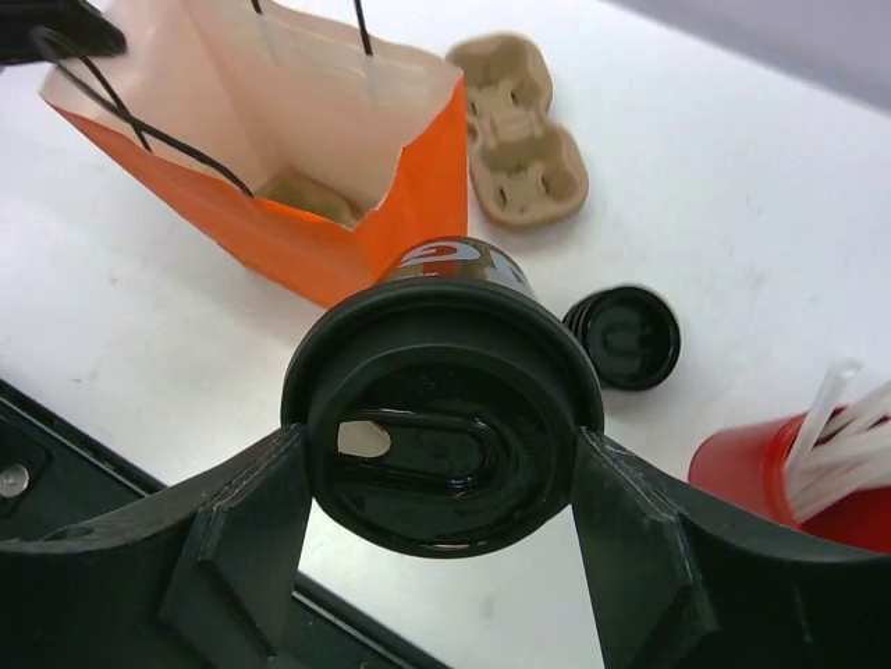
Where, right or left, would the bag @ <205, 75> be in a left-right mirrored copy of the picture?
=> Right.
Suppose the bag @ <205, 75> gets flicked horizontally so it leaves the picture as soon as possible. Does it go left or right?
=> Left.
